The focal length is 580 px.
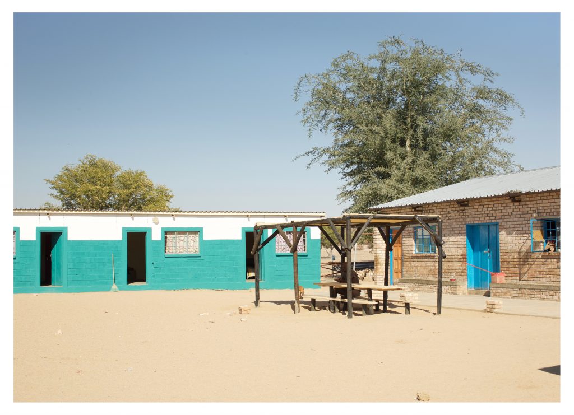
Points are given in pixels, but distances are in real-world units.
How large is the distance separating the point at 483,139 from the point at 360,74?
284 inches

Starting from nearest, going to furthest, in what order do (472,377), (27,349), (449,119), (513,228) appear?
(472,377), (27,349), (513,228), (449,119)

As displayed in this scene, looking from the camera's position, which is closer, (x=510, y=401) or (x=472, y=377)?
(x=510, y=401)

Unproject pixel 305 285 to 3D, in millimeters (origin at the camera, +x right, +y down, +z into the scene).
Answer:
(708, 2957, 21859)

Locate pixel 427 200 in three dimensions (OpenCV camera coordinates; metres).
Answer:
(4.54, -0.22, 18.75)

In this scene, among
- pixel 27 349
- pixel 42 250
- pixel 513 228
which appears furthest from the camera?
pixel 42 250

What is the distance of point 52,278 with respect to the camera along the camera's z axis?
20516 mm

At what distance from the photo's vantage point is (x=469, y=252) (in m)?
17.3

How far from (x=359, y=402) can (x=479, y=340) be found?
394 cm

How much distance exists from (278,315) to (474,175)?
19.2 meters

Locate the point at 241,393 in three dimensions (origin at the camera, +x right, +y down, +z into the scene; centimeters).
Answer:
(-46, 188, 585)

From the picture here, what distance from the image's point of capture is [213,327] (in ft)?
34.7

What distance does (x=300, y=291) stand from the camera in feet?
50.5

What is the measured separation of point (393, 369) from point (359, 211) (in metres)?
22.2

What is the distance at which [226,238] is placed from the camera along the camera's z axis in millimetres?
21203

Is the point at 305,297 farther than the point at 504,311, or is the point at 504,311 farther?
the point at 305,297

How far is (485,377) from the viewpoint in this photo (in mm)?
6309

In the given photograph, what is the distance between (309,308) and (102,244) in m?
9.51

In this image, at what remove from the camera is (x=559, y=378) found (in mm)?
6191

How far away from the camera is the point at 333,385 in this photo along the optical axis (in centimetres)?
612

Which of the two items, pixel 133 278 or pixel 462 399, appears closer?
pixel 462 399

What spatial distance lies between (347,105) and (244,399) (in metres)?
26.5

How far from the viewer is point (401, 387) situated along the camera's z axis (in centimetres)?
598
